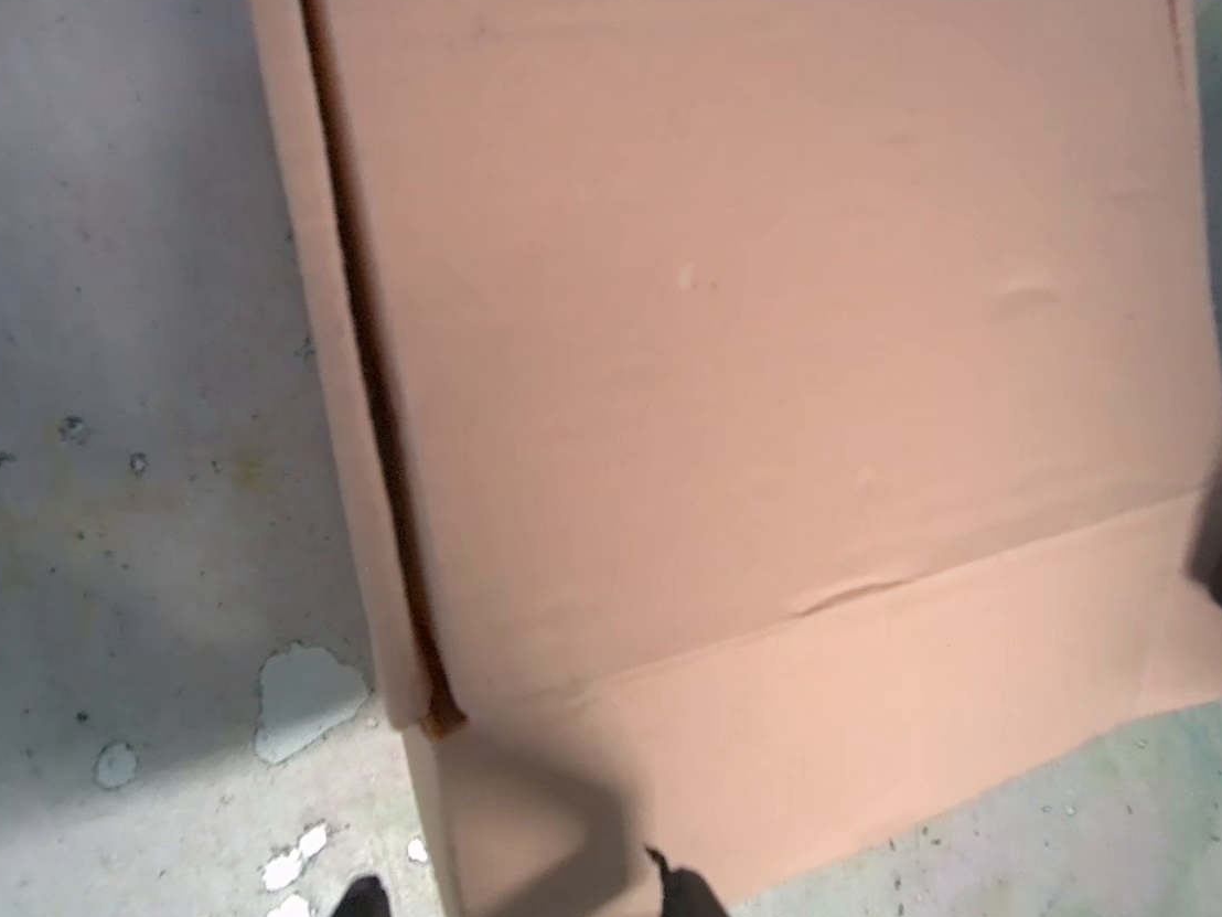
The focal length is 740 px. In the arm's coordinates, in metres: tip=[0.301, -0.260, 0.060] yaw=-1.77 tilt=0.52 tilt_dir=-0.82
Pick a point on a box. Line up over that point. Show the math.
Box: pixel (737, 116)
Going straight down, the gripper lands at: (520, 874)
Gap right in the picture ≈ 0.033 m
Gap up in the picture ≈ 0.095 m
Picture right, in the arm's axes = (cos(yaw), sin(yaw)) = (cos(-1.77), sin(-1.77)) = (-0.198, -0.980)
Picture up, in the arm's axes = (-sin(yaw), cos(yaw)) = (0.980, -0.198)
Move = gap right × picture right + gap up × picture up = 0.033 × (-0.198, -0.980) + 0.095 × (0.980, -0.198) = (0.087, -0.051) m
New position = tip + move = (0.301, -0.260) + (0.087, -0.051) = (0.388, -0.311) m
Distance to move = √(0.087² + (-0.051)²) = 0.101 m
Lined up before the move (within 0.02 m)? 0.101 ≥ 0.02, so no
